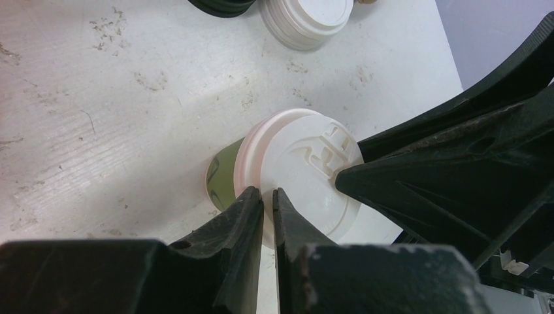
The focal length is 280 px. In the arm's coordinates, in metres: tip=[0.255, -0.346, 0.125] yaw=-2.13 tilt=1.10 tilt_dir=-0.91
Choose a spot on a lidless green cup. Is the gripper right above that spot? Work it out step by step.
Lidless green cup: at (220, 186)
Where the gripper would land: (196, 191)
Error right in the picture ≈ 0.005 m
Error up in the picture ≈ 0.003 m
Picture right, in the arm's axes = (cos(yaw), sin(yaw)) = (cos(-2.13), sin(-2.13)) = (-0.531, -0.848)
Picture up, in the arm's axes = (-sin(yaw), cos(yaw)) = (0.848, -0.531)
Move = error right · picture right + error up · picture up = 0.005 · (-0.531, -0.848) + 0.003 · (0.848, -0.531) = (0.000, -0.006) m
Goal = tip + move = (0.255, -0.346) + (0.000, -0.006) = (0.255, -0.352) m
Distance to move = √(0.000² + (-0.006)²) = 0.006 m
Lined up (within 0.02 m)? 0.006 < 0.02, so yes
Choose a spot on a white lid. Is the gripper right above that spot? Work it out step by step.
White lid: at (298, 157)
Where the gripper would land: (196, 191)
Error right in the picture ≈ 0.020 m
Error up in the picture ≈ 0.019 m
Picture right, in the arm's axes = (cos(yaw), sin(yaw)) = (cos(-2.13), sin(-2.13)) = (-0.531, -0.848)
Picture up, in the arm's axes = (-sin(yaw), cos(yaw)) = (0.848, -0.531)
Move = error right · picture right + error up · picture up = 0.020 · (-0.531, -0.848) + 0.019 · (0.848, -0.531) = (0.005, -0.027) m
Goal = tip + move = (0.255, -0.346) + (0.005, -0.027) = (0.260, -0.373) m
Distance to move = √(0.005² + (-0.027)²) = 0.027 m
Lined up (within 0.02 m)? 0.027 ≥ 0.02, so no
